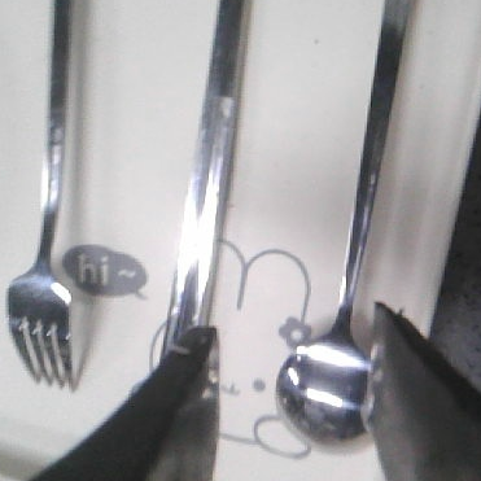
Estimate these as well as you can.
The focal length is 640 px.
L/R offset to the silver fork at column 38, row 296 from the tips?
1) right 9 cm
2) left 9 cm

2

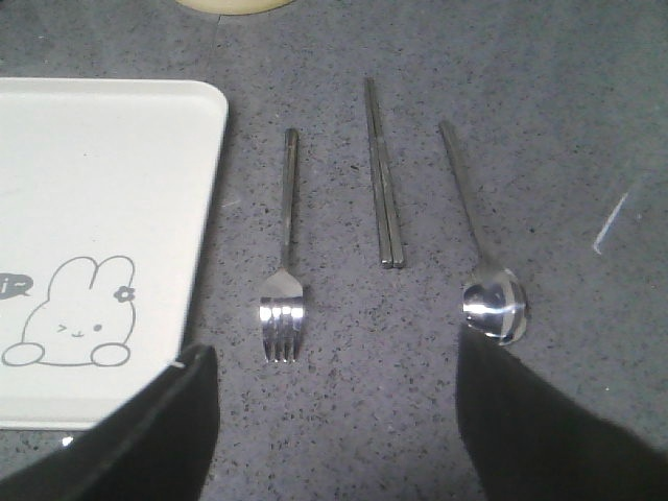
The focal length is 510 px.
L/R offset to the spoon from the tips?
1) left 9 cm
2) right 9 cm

2

